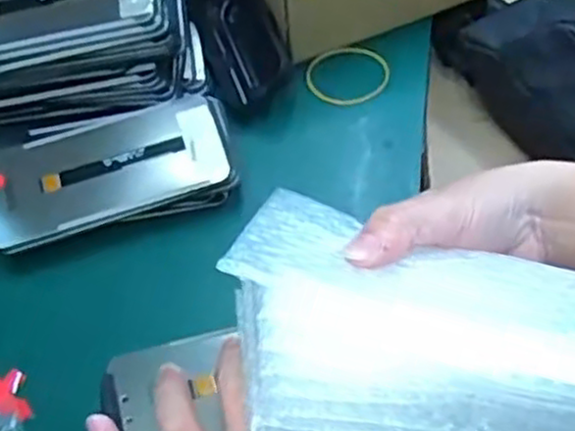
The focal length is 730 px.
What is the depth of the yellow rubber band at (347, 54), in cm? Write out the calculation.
Endpoints: (304, 77), (391, 77)
Actual size ≈ 6.2 cm
Size in pixels = 391 - 304 = 87 px
Depth = focal length * actual size / size in pixels = 730 * 6.2 / 87 = 52.0 cm
